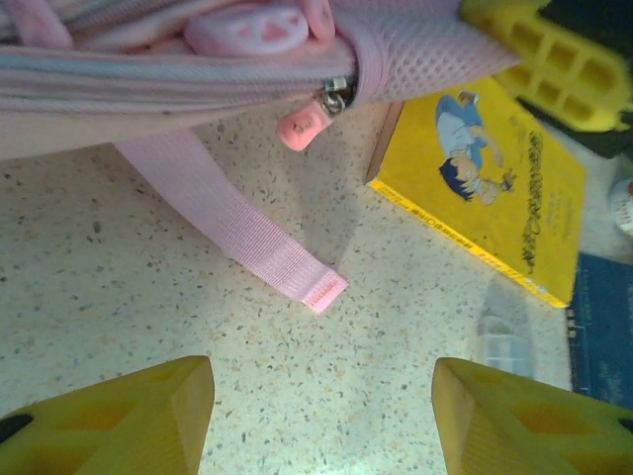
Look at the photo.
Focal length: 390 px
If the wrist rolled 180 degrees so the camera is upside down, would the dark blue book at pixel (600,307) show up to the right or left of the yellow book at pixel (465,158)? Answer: left
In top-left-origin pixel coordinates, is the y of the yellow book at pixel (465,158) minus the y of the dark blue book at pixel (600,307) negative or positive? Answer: negative
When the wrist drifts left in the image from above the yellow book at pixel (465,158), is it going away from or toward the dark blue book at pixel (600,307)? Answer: away from
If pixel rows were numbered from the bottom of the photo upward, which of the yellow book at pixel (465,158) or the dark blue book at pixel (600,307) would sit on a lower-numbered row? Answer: the dark blue book
